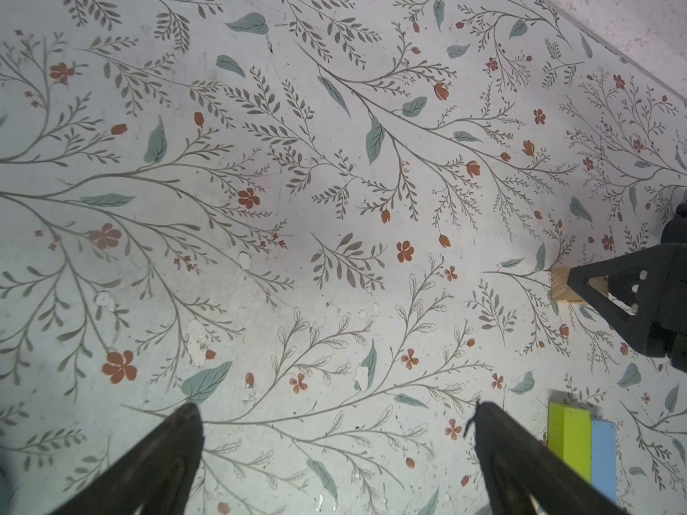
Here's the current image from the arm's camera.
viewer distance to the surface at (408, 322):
23 centimetres
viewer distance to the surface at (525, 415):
25 centimetres
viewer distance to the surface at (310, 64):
24 centimetres
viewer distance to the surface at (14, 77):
18 centimetres
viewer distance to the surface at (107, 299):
18 centimetres
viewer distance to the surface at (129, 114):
20 centimetres
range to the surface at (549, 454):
7 centimetres
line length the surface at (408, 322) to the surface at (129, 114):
25 centimetres
